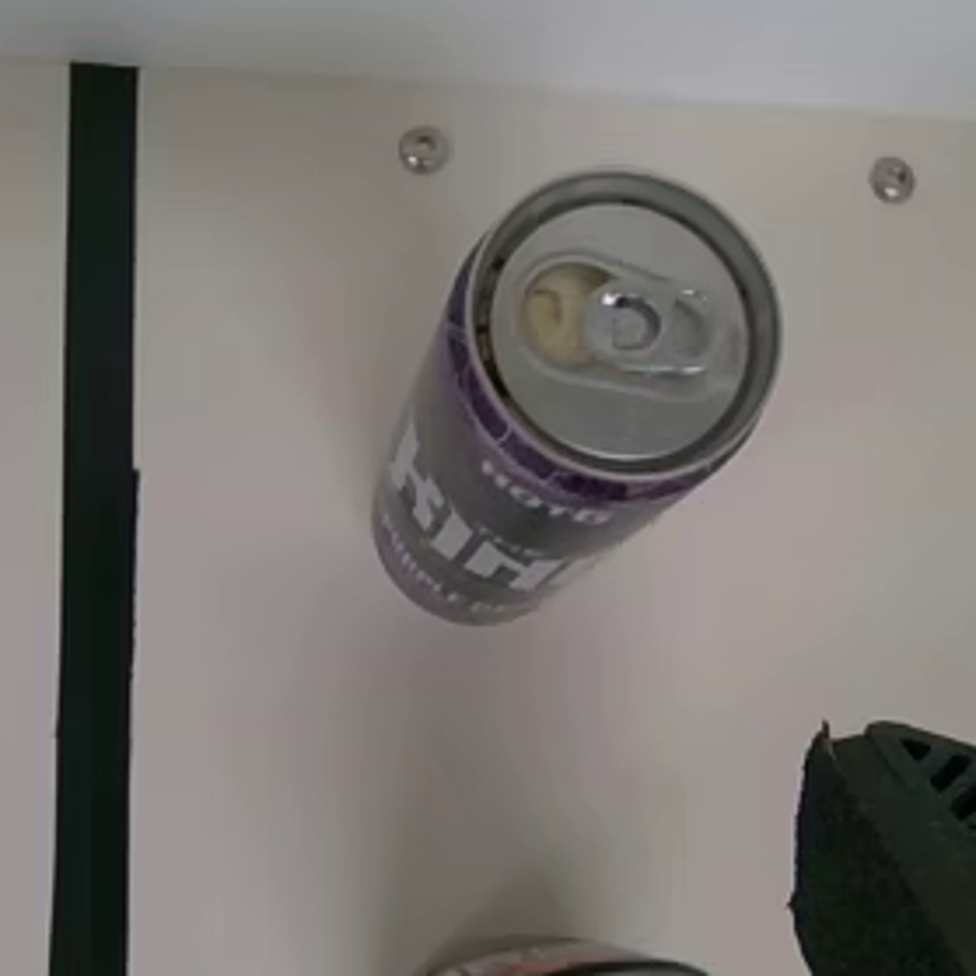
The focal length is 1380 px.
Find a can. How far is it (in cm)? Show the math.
Position in the image: (603, 358)
Edge pixels: (453, 290), (668, 505)
Size in pixels = √((668 − 453)² + (505 − 290)²) = 304 px
Actual size ≈ 5.1 cm
Distance from the camera = focal length × actual size / size in pixels = 1380 × 5.1 / 304 = 23.2 cm
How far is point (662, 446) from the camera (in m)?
0.230
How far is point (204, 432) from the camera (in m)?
0.371
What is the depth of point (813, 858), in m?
0.114
